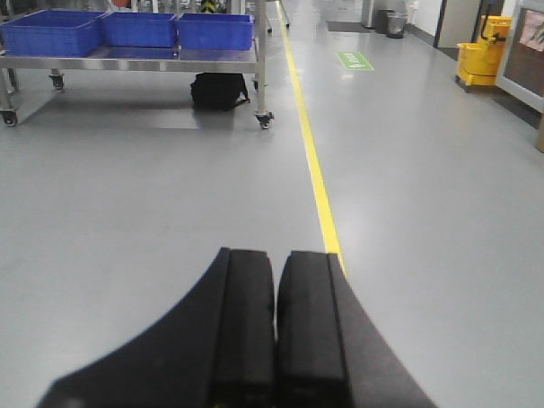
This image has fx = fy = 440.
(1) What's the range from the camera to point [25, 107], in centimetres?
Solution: ~268.1 cm
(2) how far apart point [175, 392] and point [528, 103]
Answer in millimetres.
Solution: ~3401 mm
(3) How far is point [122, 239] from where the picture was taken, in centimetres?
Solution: ~159.8 cm
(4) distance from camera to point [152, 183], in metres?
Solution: ~1.950 m
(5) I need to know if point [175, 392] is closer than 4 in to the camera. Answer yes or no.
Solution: Yes
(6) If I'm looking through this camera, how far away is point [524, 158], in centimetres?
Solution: ~235.9 cm
